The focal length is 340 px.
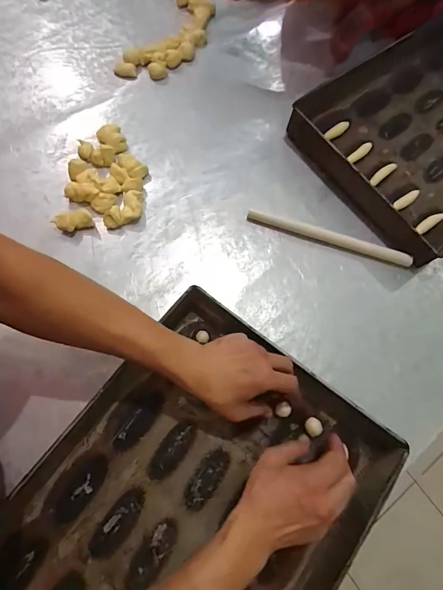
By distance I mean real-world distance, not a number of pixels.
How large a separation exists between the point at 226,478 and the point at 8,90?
798 millimetres

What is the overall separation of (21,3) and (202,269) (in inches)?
29.31

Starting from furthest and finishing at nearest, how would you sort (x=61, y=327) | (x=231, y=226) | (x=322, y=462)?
1. (x=231, y=226)
2. (x=322, y=462)
3. (x=61, y=327)

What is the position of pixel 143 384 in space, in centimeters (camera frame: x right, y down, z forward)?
(-11.3, 13.1, 49.0)

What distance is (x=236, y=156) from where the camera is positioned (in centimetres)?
62.9

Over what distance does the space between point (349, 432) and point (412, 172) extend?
50.3cm

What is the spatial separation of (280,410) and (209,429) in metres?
0.106

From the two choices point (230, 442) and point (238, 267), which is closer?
point (230, 442)

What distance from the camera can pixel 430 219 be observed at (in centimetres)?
59.9

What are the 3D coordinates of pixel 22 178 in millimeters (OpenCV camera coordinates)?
(-353, -207, 597)

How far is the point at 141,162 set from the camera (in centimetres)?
59.3

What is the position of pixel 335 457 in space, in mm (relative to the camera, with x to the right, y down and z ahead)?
(133, 191, 395)

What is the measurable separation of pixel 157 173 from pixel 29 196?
0.223 m

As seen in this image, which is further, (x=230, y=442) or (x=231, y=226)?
(x=231, y=226)

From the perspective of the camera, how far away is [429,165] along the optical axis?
0.657m

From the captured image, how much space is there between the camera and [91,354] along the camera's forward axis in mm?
506

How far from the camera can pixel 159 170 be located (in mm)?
611

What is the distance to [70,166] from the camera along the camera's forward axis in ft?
1.909

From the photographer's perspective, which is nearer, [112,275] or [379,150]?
[112,275]

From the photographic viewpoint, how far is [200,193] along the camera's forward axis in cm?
59.4

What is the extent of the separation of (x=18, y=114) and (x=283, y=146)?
19.81 inches

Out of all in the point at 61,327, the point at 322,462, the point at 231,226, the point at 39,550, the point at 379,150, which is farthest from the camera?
the point at 379,150

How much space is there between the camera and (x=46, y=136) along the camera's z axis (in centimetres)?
62.1
